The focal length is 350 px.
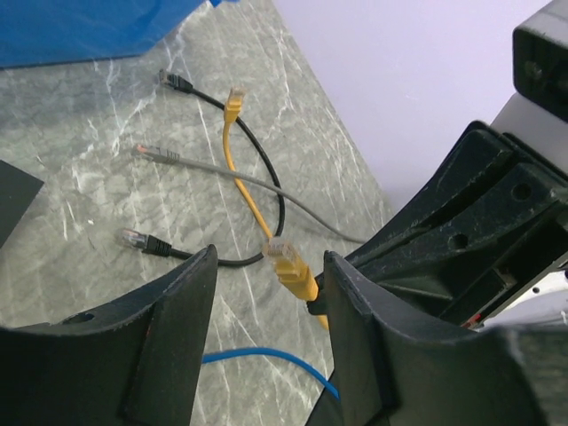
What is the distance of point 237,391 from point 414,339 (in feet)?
0.900

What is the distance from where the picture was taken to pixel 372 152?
753mm

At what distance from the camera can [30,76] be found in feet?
0.876

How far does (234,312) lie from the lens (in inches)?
12.65

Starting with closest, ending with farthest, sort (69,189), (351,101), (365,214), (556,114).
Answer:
(556,114) → (69,189) → (365,214) → (351,101)

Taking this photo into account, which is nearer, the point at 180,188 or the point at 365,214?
the point at 180,188

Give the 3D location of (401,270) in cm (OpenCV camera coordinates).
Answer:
(5.7, 2.7, 16.8)

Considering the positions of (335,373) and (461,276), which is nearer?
(461,276)

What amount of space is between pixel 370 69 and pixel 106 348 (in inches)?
29.24

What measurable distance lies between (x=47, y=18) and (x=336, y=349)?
263 mm

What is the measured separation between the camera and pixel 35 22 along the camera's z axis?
0.718 ft

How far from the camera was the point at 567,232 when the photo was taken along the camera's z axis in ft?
0.516

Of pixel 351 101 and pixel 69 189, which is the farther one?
pixel 351 101

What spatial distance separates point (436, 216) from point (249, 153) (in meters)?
0.306

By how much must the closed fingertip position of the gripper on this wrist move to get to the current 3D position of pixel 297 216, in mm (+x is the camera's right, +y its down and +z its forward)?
(26, -17, 316)

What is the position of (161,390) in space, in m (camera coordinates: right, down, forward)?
(-0.030, 0.043, 0.085)

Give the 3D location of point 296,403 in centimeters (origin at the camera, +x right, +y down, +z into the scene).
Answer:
(1.4, 18.1, 33.1)

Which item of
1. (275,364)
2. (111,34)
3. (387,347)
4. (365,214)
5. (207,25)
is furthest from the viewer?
(365,214)

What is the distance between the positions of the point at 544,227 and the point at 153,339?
0.173 meters

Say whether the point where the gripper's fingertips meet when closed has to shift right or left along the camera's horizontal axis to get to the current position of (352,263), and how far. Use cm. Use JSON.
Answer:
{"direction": "right", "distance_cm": 4.2}

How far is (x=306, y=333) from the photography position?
0.383m

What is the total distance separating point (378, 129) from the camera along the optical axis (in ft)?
2.392

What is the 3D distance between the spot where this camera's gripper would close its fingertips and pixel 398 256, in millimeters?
66

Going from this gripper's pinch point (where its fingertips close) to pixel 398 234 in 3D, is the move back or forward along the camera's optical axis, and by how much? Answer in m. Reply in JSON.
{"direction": "forward", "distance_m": 0.026}

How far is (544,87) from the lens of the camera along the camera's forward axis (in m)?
0.152

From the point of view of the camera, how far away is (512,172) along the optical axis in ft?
0.496

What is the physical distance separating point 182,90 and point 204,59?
9.6cm
